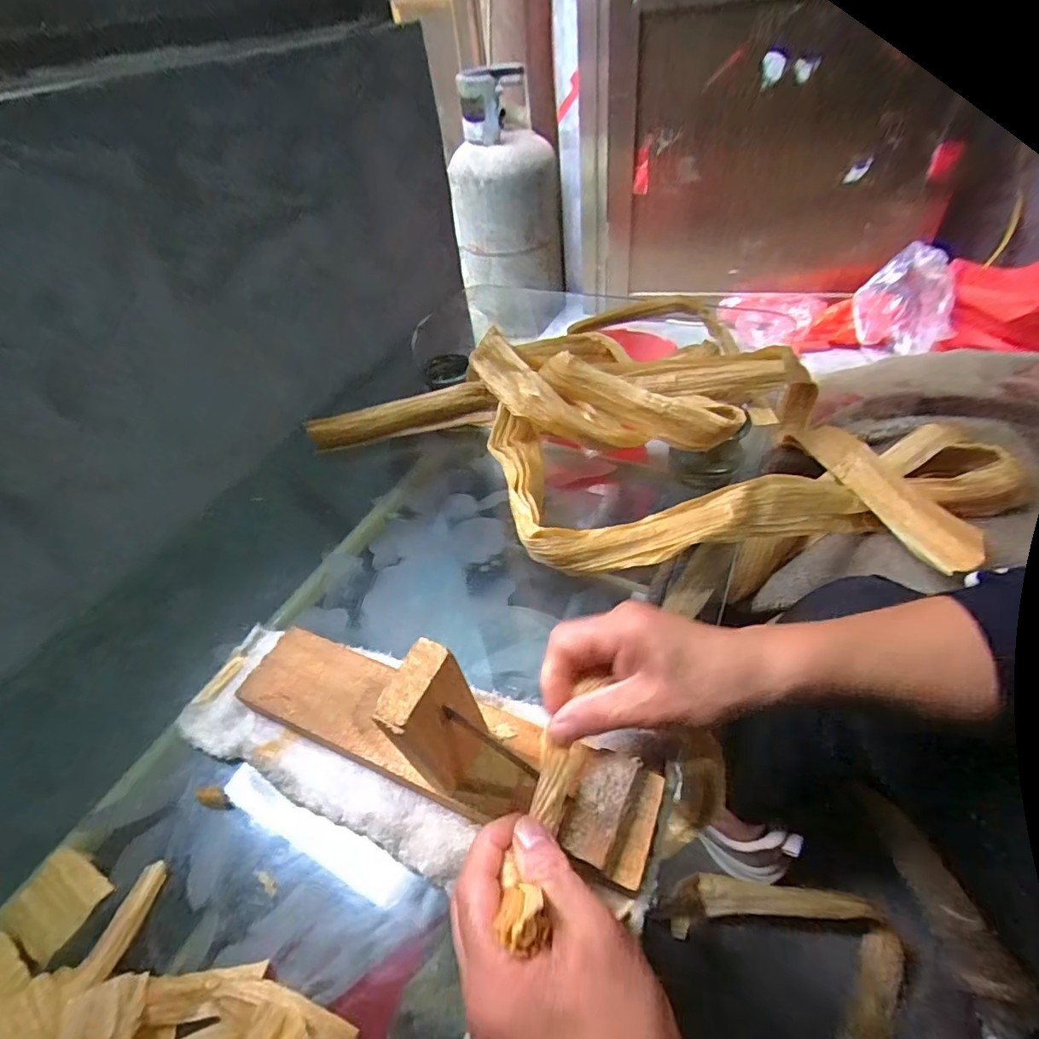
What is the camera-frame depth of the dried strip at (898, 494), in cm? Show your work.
Opposite edges: (798, 429), (977, 569)
Physical span parallel to the image plane ~ 22.2 cm
Span in the image = sqrt((977 - 798)**2 + (569 - 429)**2) = 227 px
Focal length ~ 530 px
Distance from the camera = focal length * physical span / span in the image = 530 * 22.2 / 227 = 51.8 cm
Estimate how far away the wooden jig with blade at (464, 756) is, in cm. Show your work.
Opposite edges: (272, 647), (653, 837)
Physical span parallel to the image plane ~ 23.9 cm
Span in the image = sqrt((653 - 272)**2 + (837 - 647)**2) = 426 px
Distance from the camera = focal length * physical span / span in the image = 530 * 23.9 / 426 = 29.7 cm
